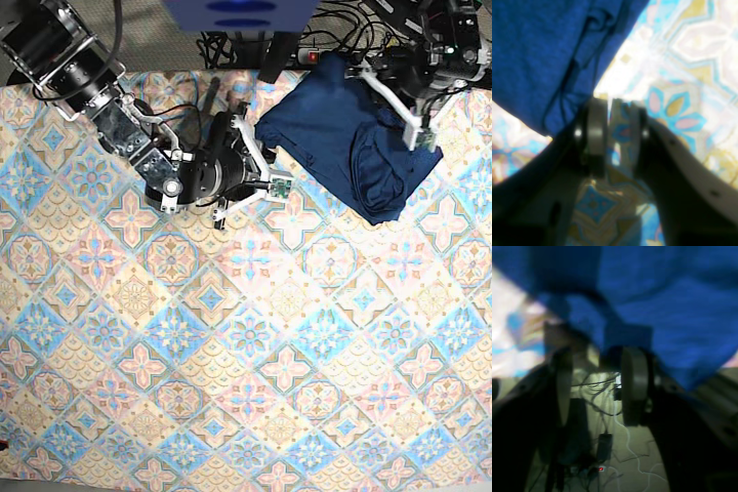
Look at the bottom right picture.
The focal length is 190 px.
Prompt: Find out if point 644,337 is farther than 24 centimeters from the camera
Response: No

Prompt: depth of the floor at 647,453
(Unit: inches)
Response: I'd say 50.2 inches.

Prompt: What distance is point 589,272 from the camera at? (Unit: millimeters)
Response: Close to 145 millimeters.

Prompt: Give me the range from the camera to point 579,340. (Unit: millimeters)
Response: It's about 162 millimeters away.

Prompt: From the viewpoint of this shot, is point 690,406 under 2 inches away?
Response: No

